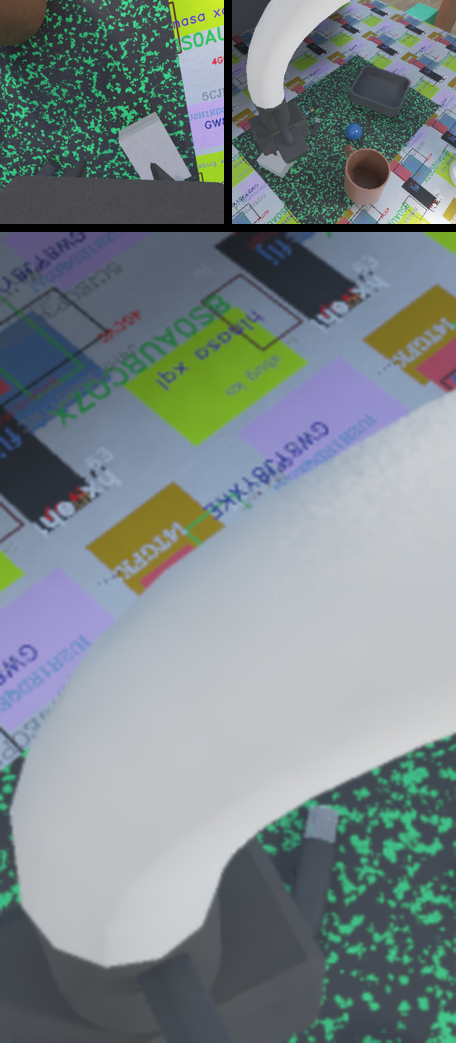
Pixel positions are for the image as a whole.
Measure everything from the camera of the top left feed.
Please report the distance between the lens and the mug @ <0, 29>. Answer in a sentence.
The depth of the mug @ <0, 29> is 14 centimetres.

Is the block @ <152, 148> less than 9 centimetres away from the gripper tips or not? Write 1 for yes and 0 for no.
1

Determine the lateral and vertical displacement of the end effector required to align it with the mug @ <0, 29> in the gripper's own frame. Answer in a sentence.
Depth aside, aligning with the mug @ <0, 29> needs a move of 9 centimetres left and 10 centimetres up.

